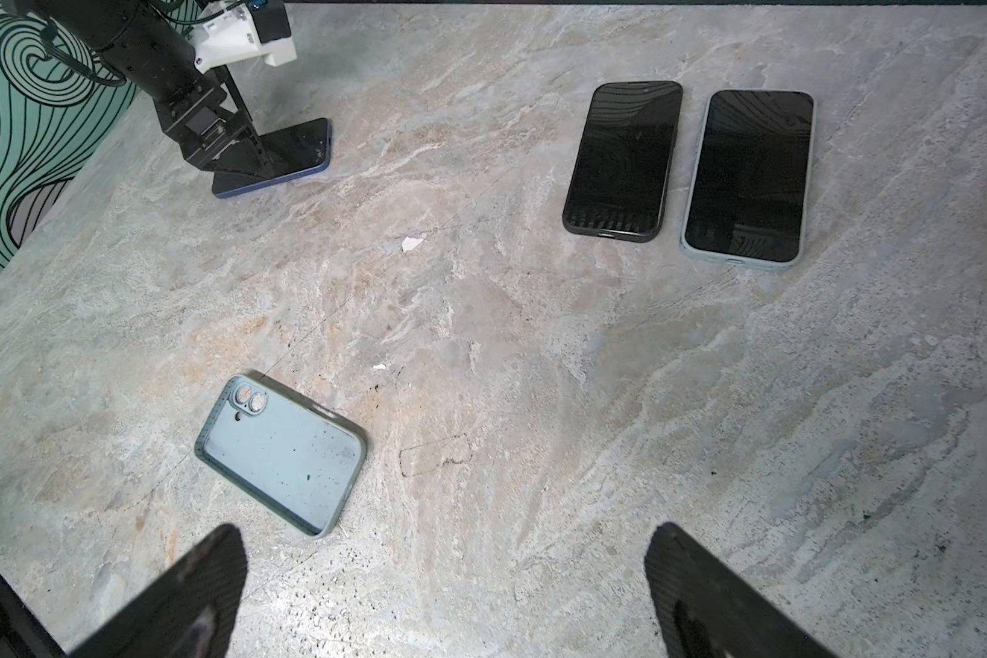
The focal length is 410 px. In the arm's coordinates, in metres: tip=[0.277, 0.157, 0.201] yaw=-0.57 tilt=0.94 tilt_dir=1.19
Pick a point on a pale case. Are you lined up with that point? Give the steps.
Pale case: pixel (282, 456)
Where the gripper would land if lowered straight down: (514, 534)
Error right in the image ≈ -0.183 m
Error up in the image ≈ 0.054 m
Image right, in the arm's axes = (cos(yaw), sin(yaw)) = (cos(-0.57), sin(-0.57)) = (0.842, -0.540)
Image up, in the arm's axes = (-sin(yaw), cos(yaw)) = (0.540, 0.842)
Move = error right * image right + error up * image up = -0.183 * (0.842, -0.540) + 0.054 * (0.540, 0.842) = (-0.125, 0.144) m
New position = tip + move = (0.277, 0.157) + (-0.125, 0.144) = (0.152, 0.301) m
Distance to move = sqrt((-0.125)^2 + 0.144^2) = 0.191 m
Lined up (within 0.02 m)? 0.191 >= 0.02, so no
